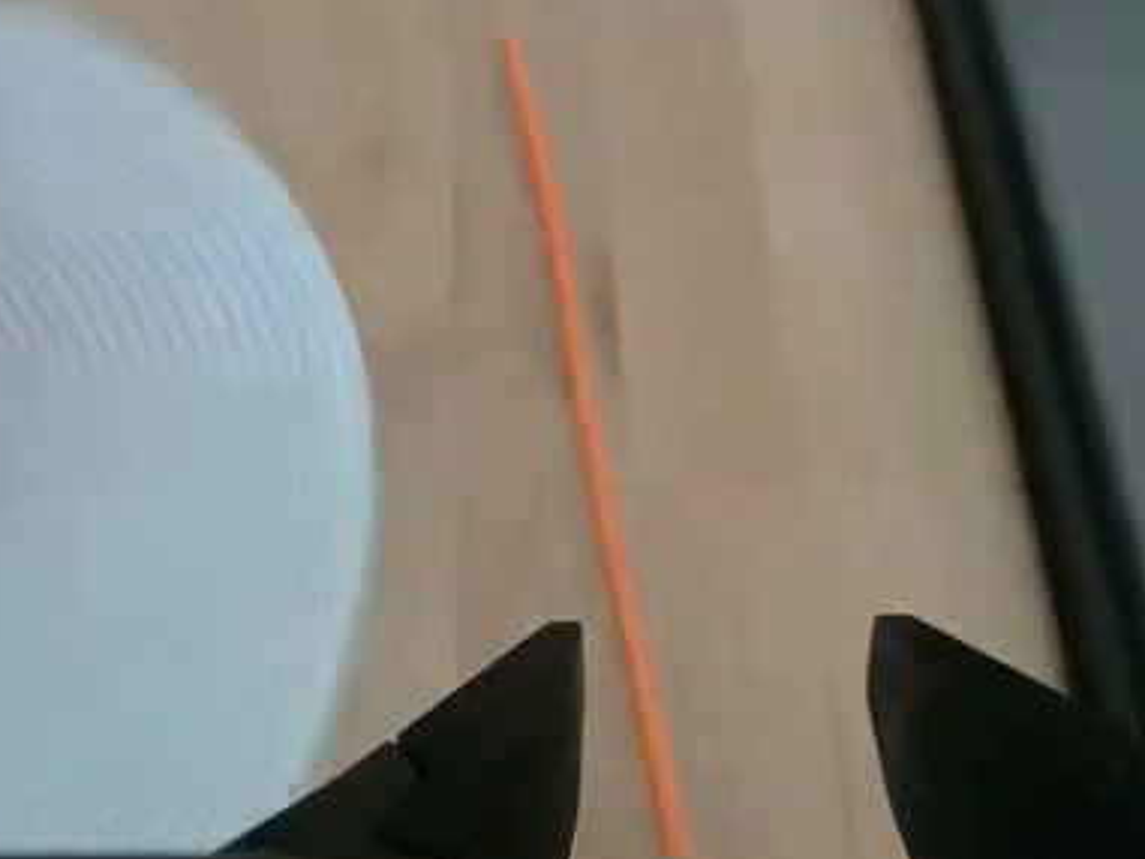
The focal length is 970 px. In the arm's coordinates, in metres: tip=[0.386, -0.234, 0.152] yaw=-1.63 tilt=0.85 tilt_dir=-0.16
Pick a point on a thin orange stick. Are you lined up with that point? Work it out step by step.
Thin orange stick: at (656, 734)
Where the gripper would land if lowered vertically: (604, 836)
Gap right in the image ~ 0.014 m
Gap up in the image ~ 0.025 m
Image right, in the arm's axes = (cos(yaw), sin(yaw)) = (cos(-1.63), sin(-1.63)) = (-0.059, -0.998)
Image up, in the arm's axes = (-sin(yaw), cos(yaw)) = (0.998, -0.059)
Move = gap right * image right + gap up * image up = 0.014 * (-0.059, -0.998) + 0.025 * (0.998, -0.059) = (0.024, -0.015) m
Goal = tip + move = (0.386, -0.234) + (0.024, -0.015) = (0.410, -0.249) m
Distance to move = sqrt(0.024**2 + (-0.015)**2) = 0.028 m
Lined up (within 0.02 m)? 0.028 >= 0.02, so no
